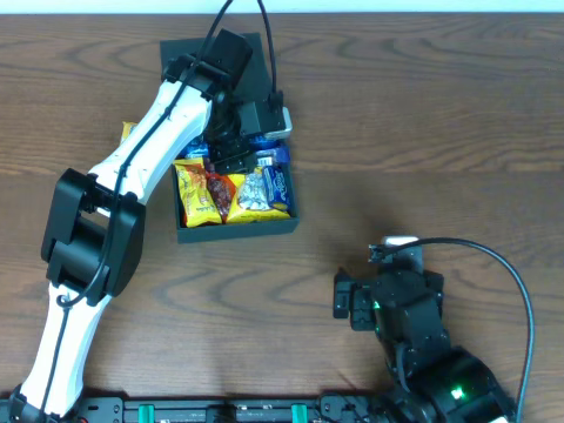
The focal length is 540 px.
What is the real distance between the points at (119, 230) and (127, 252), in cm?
3.0
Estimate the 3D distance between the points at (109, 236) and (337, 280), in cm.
33.2
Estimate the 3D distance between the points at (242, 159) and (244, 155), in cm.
1.9
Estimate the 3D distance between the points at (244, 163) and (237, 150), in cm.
2.9
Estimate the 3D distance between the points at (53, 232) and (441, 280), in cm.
49.6
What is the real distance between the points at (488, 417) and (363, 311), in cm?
20.5
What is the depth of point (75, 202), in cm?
52.9
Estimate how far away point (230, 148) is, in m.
0.808
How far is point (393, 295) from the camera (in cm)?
57.4
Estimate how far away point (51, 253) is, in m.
0.568
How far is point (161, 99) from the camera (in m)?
0.620
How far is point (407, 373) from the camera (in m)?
0.579
